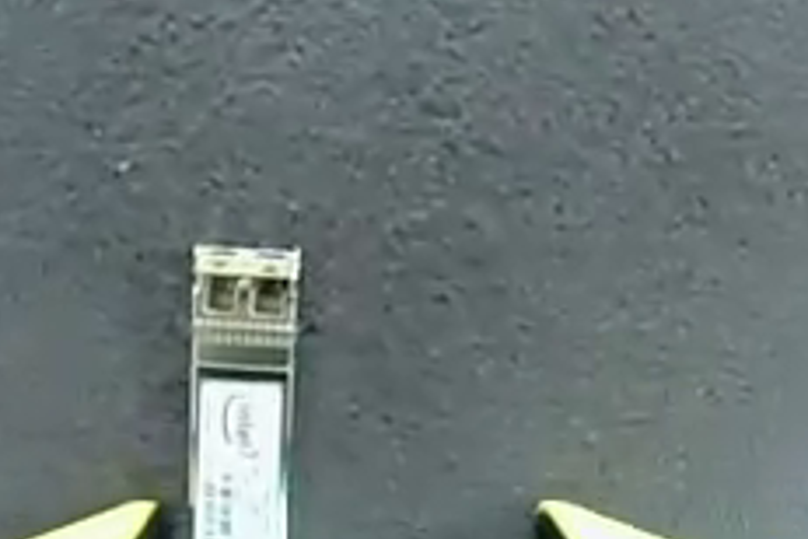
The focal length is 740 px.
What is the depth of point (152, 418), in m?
0.099
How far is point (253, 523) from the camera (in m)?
0.095
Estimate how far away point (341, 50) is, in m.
0.102
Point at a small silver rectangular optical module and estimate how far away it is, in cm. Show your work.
Location: (239, 288)
Edges: (192, 439), (289, 442)
Size in the image = sqrt((289 - 192)^2 + (442 - 439)^2) = 97 px
Actual size: about 1.3 cm
Distance from the camera = focal length * actual size / size in the image = 740 * 1.3 / 97 = 9.9 cm
